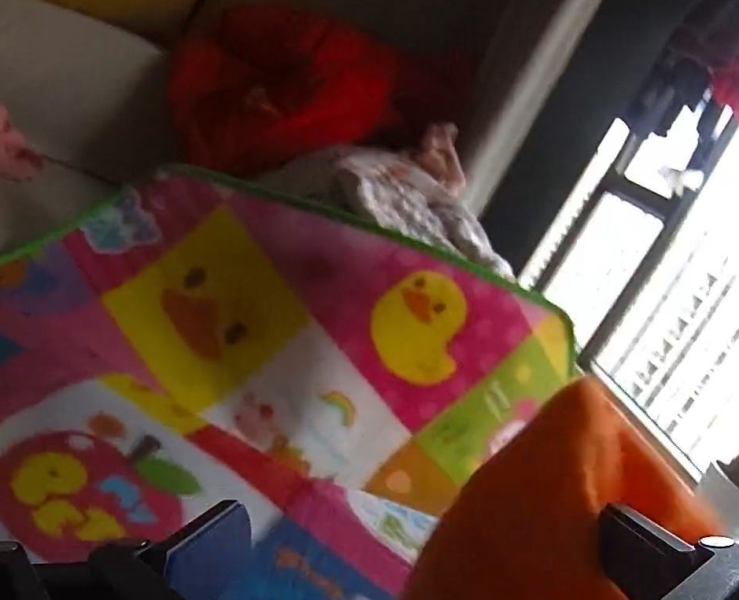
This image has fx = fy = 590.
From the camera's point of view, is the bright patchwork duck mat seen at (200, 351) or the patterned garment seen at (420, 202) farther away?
the patterned garment
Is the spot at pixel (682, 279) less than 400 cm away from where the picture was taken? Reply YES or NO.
YES
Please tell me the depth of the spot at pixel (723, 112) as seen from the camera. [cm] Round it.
approx. 243 cm
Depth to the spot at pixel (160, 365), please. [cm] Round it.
approx. 64 cm
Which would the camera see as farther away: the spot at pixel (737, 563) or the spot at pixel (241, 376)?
the spot at pixel (241, 376)
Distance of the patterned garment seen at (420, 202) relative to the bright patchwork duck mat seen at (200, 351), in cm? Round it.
approx. 42 cm
